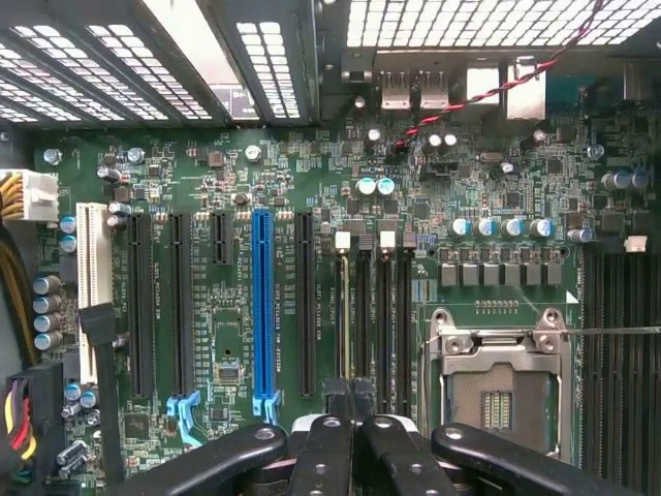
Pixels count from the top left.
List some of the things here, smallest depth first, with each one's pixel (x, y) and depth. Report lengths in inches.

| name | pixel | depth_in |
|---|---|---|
| white power connector | [39, 190] | 7.3 |
| white expansion slot | [94, 237] | 7.4 |
| black expansion slot | [180, 224] | 7.6 |
| black cable | [108, 406] | 7.6 |
| blue expansion slot | [265, 397] | 7.6 |
| green motherboard | [490, 231] | 7.6 |
| black expansion slot | [304, 230] | 7.7 |
| black expansion slot | [221, 224] | 7.7 |
| black expansion slot | [140, 283] | 7.8 |
| black memory slot | [593, 293] | 7.8 |
| black memory slot | [383, 266] | 7.8 |
| black memory slot | [404, 271] | 7.9 |
| black memory slot | [614, 265] | 7.9 |
| black expansion slot | [363, 282] | 7.9 |
| black memory slot | [339, 312] | 7.9 |
| black memory slot | [635, 288] | 7.9 |

